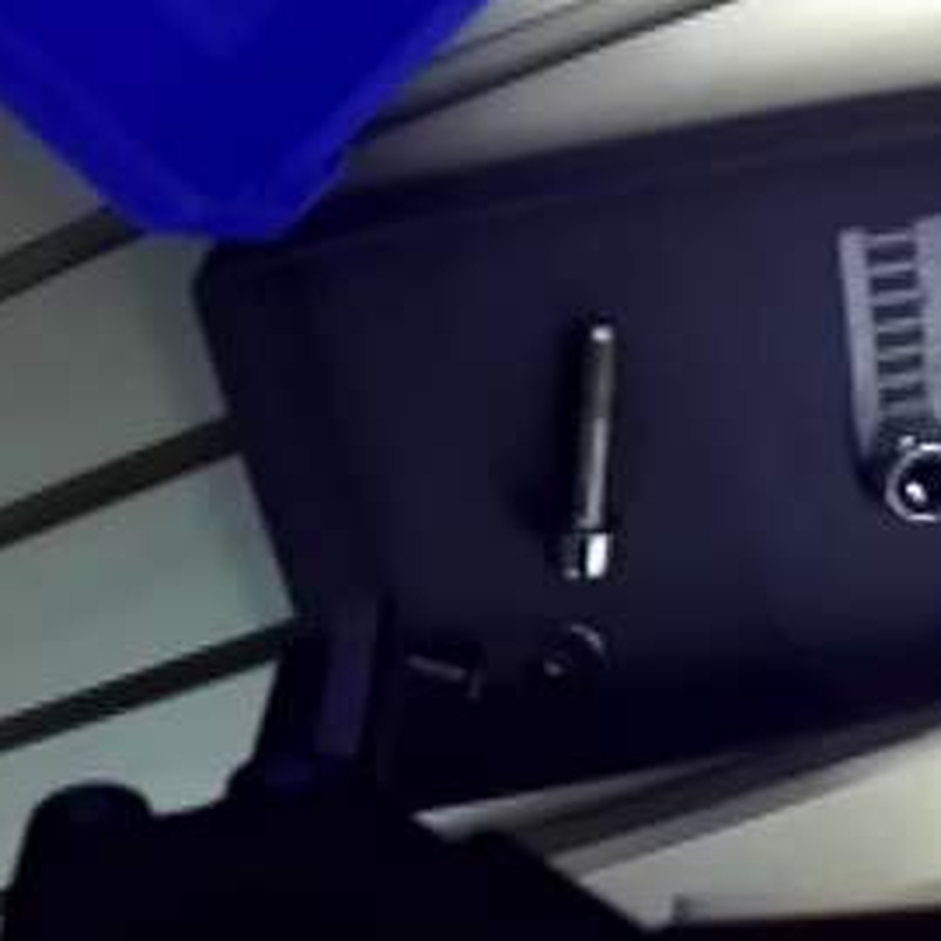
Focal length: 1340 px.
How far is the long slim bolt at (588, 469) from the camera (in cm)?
26.9
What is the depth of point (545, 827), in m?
0.32
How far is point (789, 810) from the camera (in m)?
0.31
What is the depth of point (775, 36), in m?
0.24
